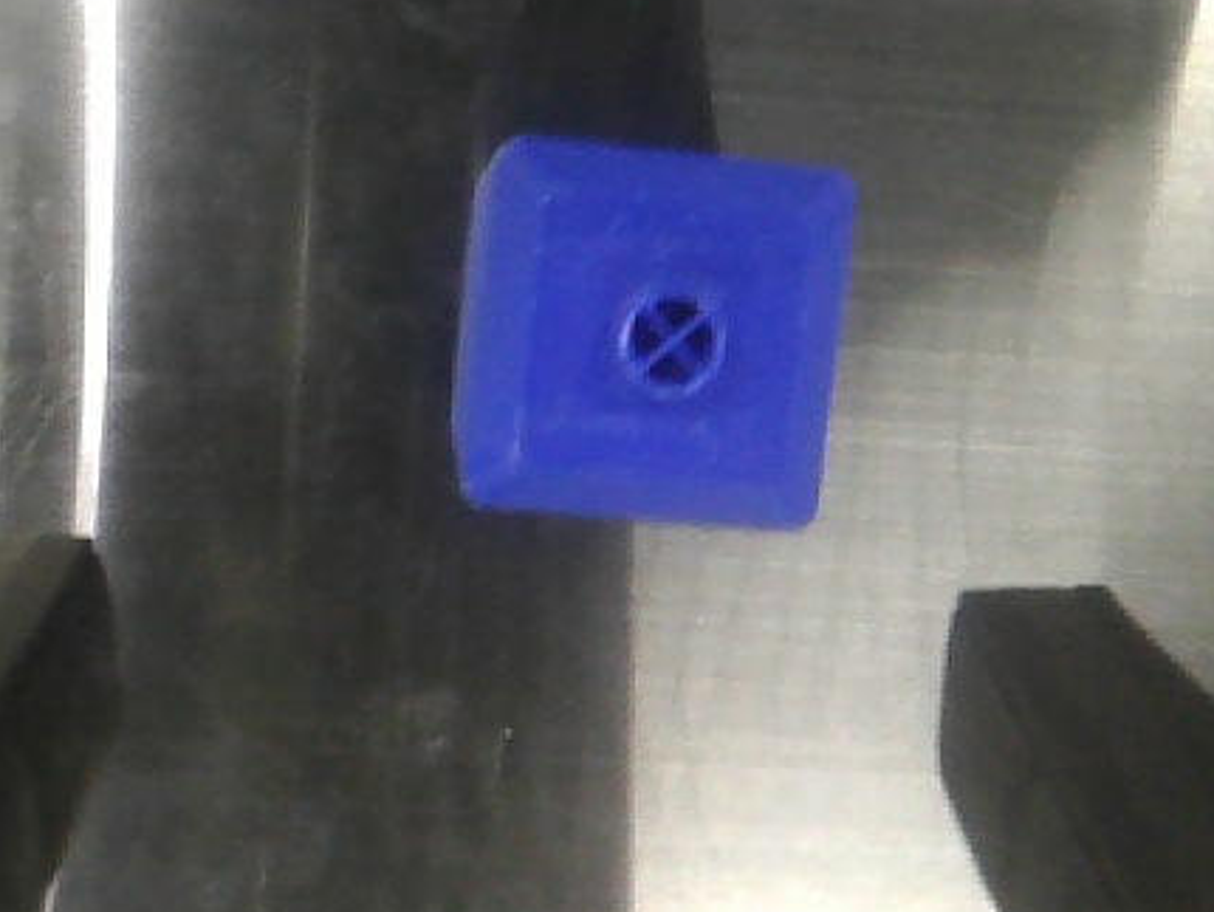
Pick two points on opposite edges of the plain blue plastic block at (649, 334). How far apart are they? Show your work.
Actual size ≈ 4.6 cm
Endpoints: (630, 514), (670, 152)
Apparent size = sqrt((670 - 630)^2 + (514 - 152)^2) = 364 px
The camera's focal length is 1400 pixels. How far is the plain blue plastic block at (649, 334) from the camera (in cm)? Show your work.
Depth = focal length * actual size / apparent size = 1400 * 4.6 / 364 = 17.7 cm
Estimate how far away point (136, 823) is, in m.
0.230
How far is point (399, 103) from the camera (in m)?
0.229
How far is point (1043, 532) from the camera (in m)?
0.238
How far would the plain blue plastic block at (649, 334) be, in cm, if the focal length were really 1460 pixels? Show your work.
Depth = focal length * actual size / apparent size = 1460 * 4.6 / 364 = 18.5 cm
